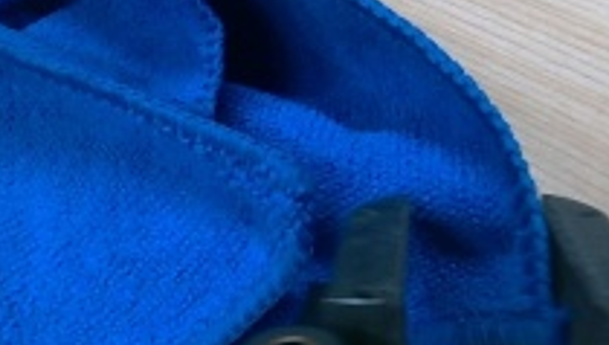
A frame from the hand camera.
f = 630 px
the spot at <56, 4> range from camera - 19.5 centimetres
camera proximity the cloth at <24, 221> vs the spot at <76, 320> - the spot at <76, 320>
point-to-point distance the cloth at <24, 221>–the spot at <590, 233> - 12.8 centimetres
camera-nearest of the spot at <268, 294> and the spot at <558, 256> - the spot at <558, 256>
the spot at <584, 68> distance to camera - 14.9 centimetres
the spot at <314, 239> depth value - 12.3 centimetres
